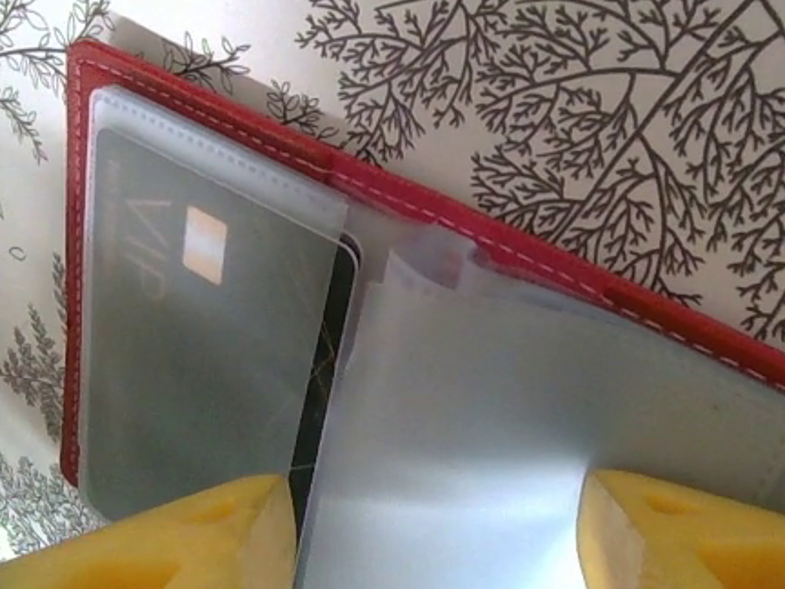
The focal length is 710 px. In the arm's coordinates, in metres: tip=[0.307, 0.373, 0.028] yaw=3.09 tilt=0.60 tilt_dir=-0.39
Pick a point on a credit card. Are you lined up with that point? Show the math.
Credit card: pixel (191, 326)
Going straight down, the gripper lands at: (465, 480)
Error right in the picture ≈ -0.051 m
Error up in the picture ≈ 0.013 m
Picture right, in the arm's axes = (cos(yaw), sin(yaw)) = (cos(3.09), sin(3.09)) = (-0.999, 0.052)
Picture up, in the arm's axes = (-sin(yaw), cos(yaw)) = (-0.052, -0.999)
Move = error right · picture right + error up · picture up = -0.051 · (-0.999, 0.052) + 0.013 · (-0.052, -0.999) = (0.050, -0.016) m
Goal = tip + move = (0.307, 0.373) + (0.050, -0.016) = (0.357, 0.357) m
Length of the move = √(0.050² + (-0.016)²) = 0.052 m
Lined up (within 0.02 m)? 0.052 ≥ 0.02, so no
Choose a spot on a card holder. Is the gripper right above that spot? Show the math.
Card holder: pixel (658, 306)
Going straight down, the gripper lands at: (465, 480)
Error right in the picture ≈ 0.024 m
Error up in the picture ≈ 0.027 m
Picture right, in the arm's axes = (cos(yaw), sin(yaw)) = (cos(3.09), sin(3.09)) = (-0.999, 0.052)
Picture up, in the arm's axes = (-sin(yaw), cos(yaw)) = (-0.052, -0.999)
Move = error right · picture right + error up · picture up = 0.024 · (-0.999, 0.052) + 0.027 · (-0.052, -0.999) = (-0.025, -0.026) m
Goal = tip + move = (0.307, 0.373) + (-0.025, -0.026) = (0.282, 0.347) m
Length of the move = √((-0.025)² + (-0.026)²) = 0.036 m
Lined up (within 0.02 m)? 0.036 ≥ 0.02, so no
